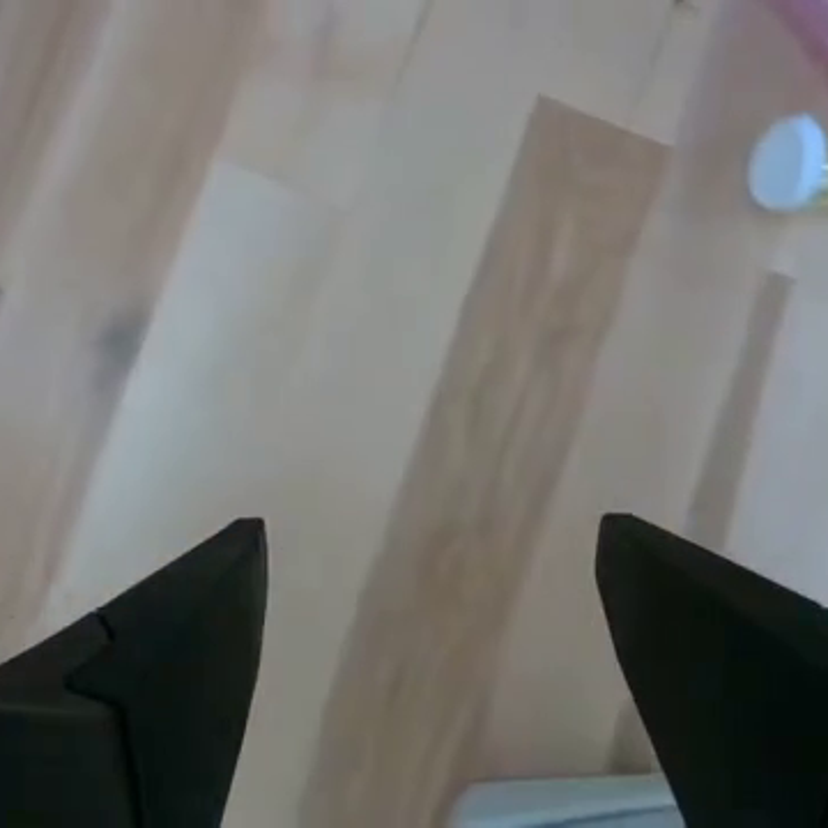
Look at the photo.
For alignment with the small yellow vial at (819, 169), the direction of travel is right.
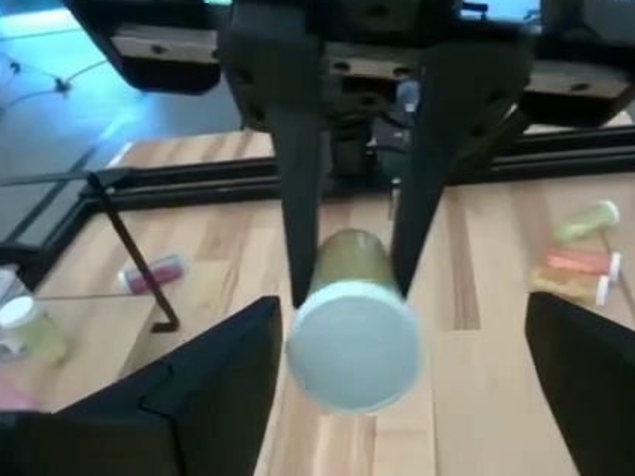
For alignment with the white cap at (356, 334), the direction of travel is left.
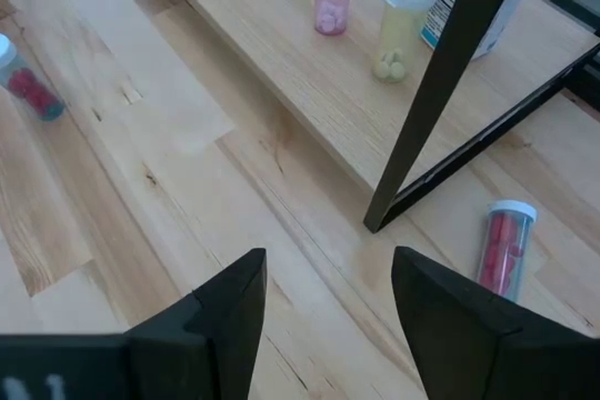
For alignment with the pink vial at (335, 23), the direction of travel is right.
